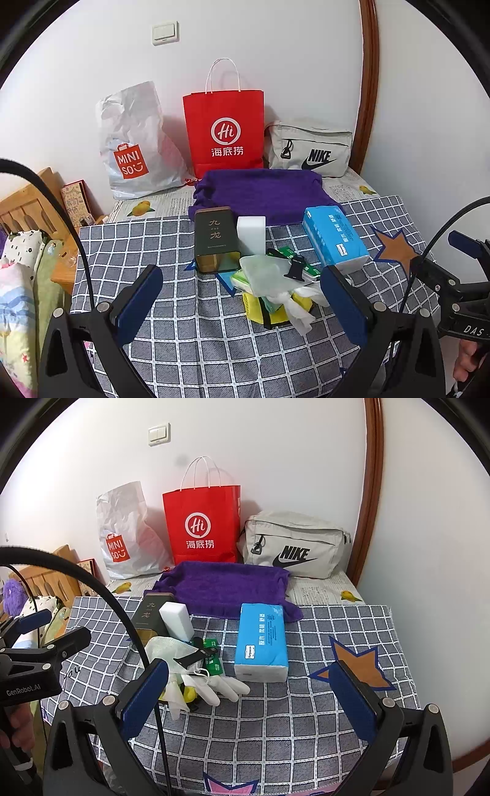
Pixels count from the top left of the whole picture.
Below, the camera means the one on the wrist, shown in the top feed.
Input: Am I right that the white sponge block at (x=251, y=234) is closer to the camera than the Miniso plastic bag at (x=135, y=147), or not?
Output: yes
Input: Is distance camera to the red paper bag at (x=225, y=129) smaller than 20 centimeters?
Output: no
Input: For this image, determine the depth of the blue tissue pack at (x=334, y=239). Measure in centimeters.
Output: approximately 32.5 centimeters
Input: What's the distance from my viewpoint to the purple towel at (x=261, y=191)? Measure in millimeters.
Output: approximately 534 millimeters
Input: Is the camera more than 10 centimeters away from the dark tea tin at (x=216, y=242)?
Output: yes
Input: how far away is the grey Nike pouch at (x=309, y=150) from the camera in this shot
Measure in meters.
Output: approximately 0.558 meters
